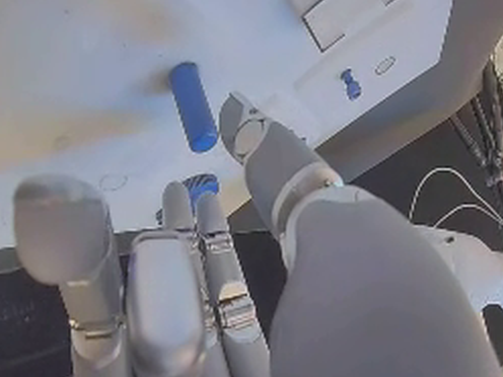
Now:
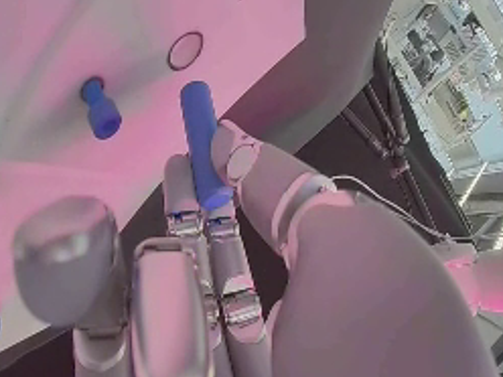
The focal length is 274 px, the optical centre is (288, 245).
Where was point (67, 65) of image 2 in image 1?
[339, 58]
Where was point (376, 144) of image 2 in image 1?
[476, 152]
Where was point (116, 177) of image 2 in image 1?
[318, 122]
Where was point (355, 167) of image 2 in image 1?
[457, 168]
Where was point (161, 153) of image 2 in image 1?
[342, 116]
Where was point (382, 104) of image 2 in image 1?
[485, 115]
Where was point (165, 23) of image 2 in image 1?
[379, 49]
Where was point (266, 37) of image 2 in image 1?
[416, 60]
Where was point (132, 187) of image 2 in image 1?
[318, 133]
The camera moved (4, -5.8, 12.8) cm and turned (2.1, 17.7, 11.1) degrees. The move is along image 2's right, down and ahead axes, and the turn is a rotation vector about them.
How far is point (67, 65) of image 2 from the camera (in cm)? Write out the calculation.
Match in image 1: (339, 58)
Lens distortion: too large to triangulate
Depth by eye ≈ 7.7 cm
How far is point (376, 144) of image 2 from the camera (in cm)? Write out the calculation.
Match in image 1: (476, 152)
Lens distortion: too large to triangulate
Depth by eye ≈ 64.4 cm
